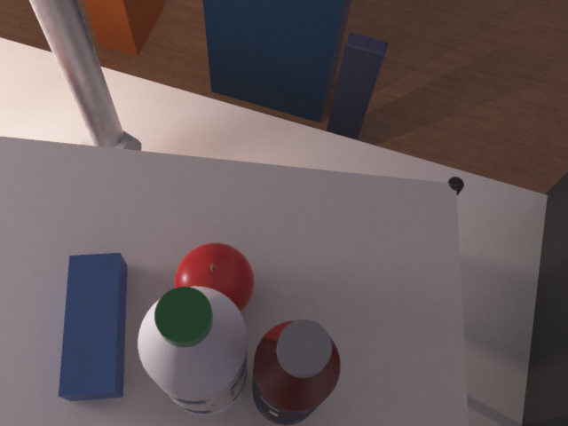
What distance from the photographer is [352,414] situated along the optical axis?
461 millimetres

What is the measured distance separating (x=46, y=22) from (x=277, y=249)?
51.9cm

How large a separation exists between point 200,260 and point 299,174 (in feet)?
0.50

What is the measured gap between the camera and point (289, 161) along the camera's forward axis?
1324mm

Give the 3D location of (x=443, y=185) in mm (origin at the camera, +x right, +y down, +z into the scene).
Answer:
(157, -28, 557)

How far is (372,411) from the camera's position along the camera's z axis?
1.517 ft

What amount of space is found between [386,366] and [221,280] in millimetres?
161

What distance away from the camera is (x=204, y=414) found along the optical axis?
44.6cm

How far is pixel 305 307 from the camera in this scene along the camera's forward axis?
496 mm

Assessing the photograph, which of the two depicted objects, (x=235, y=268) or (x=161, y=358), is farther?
(x=235, y=268)

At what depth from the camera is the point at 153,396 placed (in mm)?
457

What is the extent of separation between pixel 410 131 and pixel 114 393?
210.9 cm

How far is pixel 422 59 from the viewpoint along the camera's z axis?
8.360 feet

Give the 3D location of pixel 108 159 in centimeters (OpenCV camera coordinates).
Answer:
(-17.0, -5.2, 54.7)

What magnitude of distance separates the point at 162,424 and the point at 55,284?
0.506ft

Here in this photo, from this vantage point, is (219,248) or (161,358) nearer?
(161,358)

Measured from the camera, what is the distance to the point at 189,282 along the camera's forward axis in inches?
17.41

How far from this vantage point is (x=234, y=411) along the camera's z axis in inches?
17.96

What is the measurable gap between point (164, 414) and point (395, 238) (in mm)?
255

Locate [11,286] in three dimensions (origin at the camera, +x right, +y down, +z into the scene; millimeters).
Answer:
(-237, 64, 489)
